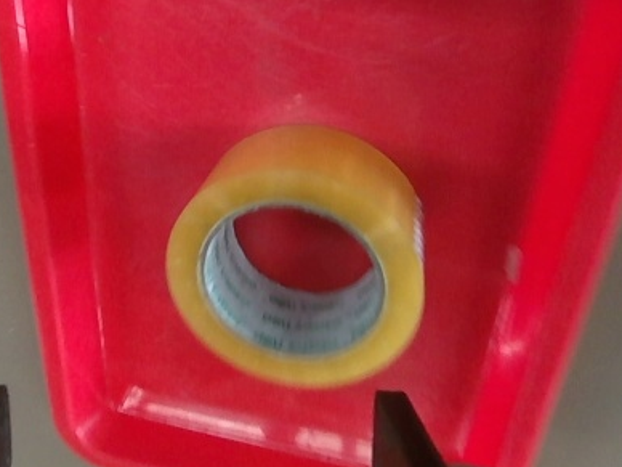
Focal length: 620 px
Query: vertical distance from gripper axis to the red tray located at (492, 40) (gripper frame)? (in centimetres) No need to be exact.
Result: 10 cm up
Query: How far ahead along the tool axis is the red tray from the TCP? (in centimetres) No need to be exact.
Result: 10 cm
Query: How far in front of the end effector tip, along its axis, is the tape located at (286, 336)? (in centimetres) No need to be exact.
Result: 13 cm
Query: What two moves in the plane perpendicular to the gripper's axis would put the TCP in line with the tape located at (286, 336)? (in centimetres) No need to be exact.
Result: 4 cm right and 3 cm down
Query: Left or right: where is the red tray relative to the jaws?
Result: right
